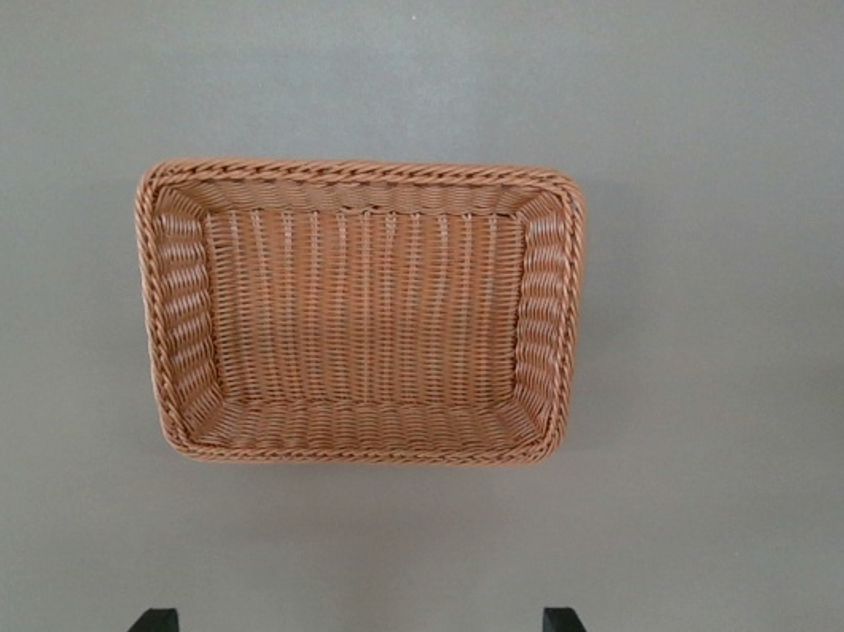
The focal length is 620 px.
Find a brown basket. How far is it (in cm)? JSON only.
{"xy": [352, 311], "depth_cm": 54.7}
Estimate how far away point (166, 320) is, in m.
0.493
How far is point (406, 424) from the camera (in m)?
0.556
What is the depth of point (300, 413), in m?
0.562
